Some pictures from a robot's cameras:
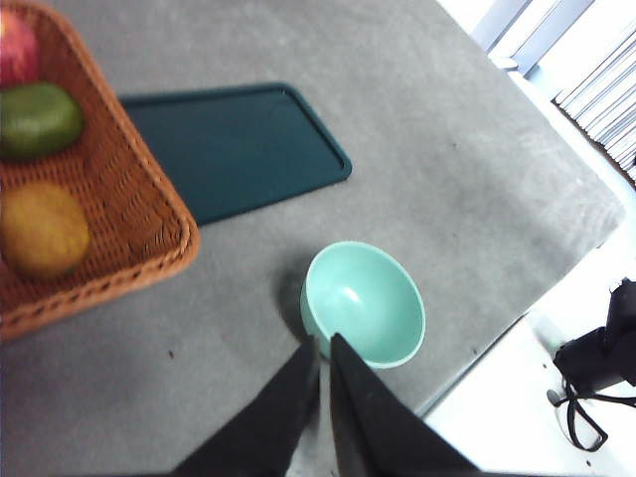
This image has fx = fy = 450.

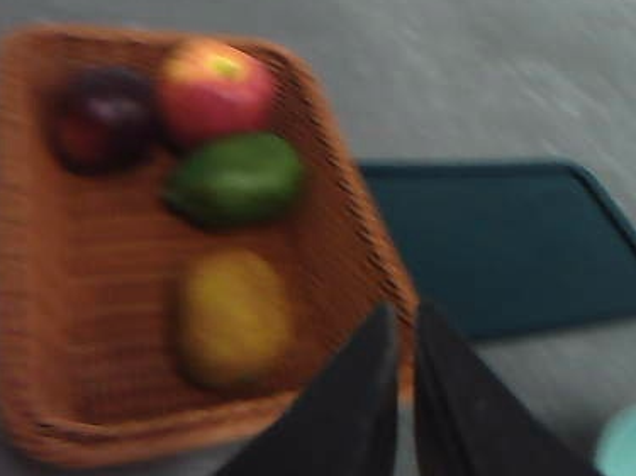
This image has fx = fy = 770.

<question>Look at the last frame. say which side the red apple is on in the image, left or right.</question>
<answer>left</answer>
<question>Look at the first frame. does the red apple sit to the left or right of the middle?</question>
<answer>left</answer>
